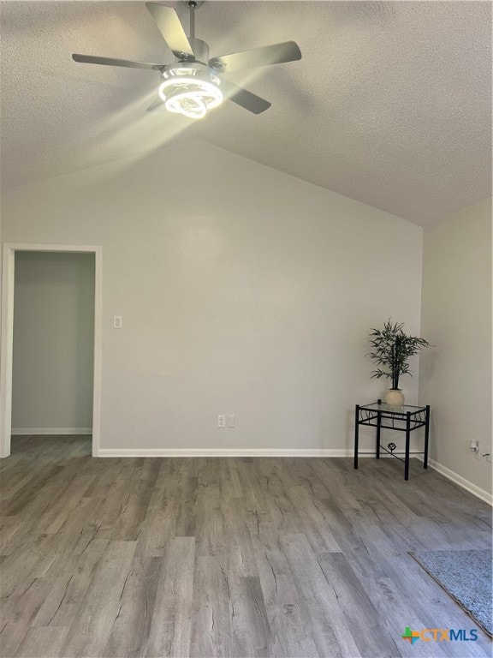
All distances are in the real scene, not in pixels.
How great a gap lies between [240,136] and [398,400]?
2758 mm

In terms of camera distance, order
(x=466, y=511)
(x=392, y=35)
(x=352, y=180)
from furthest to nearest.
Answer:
(x=352, y=180) > (x=466, y=511) > (x=392, y=35)

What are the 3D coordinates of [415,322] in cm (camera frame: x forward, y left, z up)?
(462, -170, 6)

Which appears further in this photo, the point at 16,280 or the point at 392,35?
the point at 16,280

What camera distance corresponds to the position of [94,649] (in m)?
1.85

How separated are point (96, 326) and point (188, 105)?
2700 millimetres

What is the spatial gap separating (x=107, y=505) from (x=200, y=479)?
826 mm

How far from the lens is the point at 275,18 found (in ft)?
7.59

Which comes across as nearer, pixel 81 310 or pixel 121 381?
pixel 121 381

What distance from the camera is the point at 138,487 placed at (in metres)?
3.65

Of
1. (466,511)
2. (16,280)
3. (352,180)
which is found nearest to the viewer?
(466,511)

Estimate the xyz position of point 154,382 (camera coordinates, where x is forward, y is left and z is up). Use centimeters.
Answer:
(450, 90, -52)

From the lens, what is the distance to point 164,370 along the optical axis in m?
4.51

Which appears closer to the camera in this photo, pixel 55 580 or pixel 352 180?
pixel 55 580

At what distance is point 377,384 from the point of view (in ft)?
15.1

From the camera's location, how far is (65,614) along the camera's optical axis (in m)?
2.06

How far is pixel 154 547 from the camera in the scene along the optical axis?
2689 millimetres

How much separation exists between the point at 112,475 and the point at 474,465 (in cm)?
298

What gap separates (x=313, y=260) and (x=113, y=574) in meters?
3.25

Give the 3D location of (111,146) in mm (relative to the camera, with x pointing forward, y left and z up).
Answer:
(4039, 1183, 1604)

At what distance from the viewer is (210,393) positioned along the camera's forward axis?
453 centimetres

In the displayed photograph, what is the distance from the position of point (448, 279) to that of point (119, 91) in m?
3.06

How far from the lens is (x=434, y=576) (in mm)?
2408
